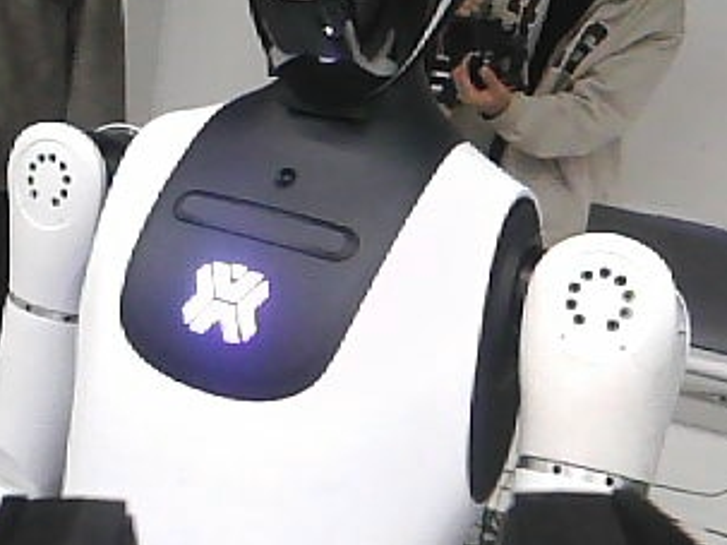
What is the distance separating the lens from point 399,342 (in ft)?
2.419

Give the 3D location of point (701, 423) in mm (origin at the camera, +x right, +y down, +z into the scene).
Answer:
(626, 281, 2233)

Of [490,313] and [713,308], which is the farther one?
[713,308]

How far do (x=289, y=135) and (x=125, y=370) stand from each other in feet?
0.631

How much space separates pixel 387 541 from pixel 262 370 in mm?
139

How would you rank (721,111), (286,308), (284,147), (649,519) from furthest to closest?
(721,111)
(284,147)
(286,308)
(649,519)

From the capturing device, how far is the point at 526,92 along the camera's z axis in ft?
8.428

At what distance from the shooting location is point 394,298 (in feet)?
2.425

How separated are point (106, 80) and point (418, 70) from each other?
3.042 feet

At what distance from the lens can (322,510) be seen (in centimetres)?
74.5

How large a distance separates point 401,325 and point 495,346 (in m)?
0.068

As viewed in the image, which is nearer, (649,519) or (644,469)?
(649,519)

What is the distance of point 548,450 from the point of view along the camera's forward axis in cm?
75.8

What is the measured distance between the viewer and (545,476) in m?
0.743

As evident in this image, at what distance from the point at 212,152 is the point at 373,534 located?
27.9cm

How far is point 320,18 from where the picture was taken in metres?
0.759

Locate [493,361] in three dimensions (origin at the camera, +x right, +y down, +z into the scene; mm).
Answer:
(83, 57, 766)

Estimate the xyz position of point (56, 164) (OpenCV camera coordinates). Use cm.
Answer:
(-23.4, -8.2, 89.5)

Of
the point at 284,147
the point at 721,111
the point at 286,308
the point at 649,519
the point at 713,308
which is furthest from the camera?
the point at 721,111

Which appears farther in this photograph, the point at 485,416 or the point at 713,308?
the point at 713,308

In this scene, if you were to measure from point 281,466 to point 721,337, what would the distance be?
1527 mm

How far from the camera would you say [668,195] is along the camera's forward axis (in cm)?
339.6

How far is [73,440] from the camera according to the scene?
85.0cm
